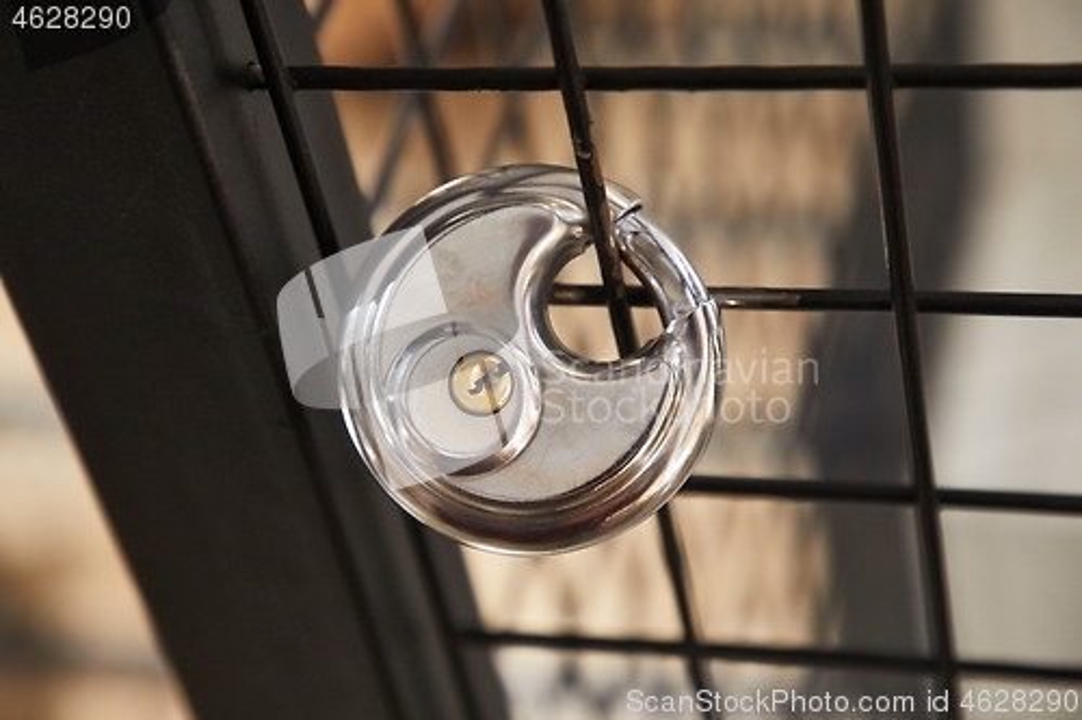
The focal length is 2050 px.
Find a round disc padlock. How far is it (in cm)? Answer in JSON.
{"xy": [513, 375], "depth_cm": 36.7}
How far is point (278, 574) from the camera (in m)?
0.43
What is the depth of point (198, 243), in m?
0.38
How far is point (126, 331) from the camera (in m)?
0.40
